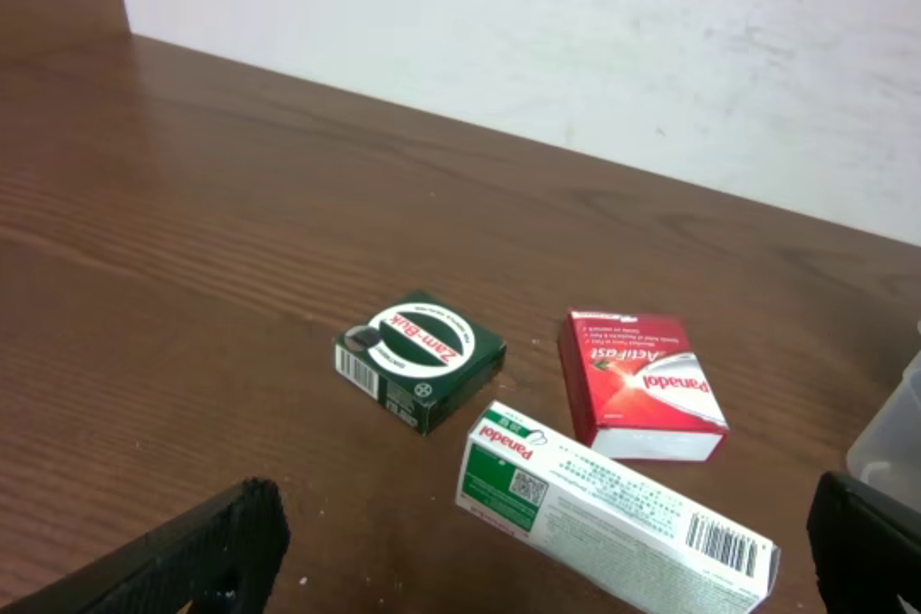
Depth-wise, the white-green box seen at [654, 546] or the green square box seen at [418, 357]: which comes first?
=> the white-green box
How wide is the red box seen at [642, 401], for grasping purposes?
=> approx. 7.7 cm
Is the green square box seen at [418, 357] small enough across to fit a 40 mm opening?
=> no
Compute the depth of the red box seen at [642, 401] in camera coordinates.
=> approx. 28.1 cm
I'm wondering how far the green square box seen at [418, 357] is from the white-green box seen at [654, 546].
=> approx. 14.3 cm
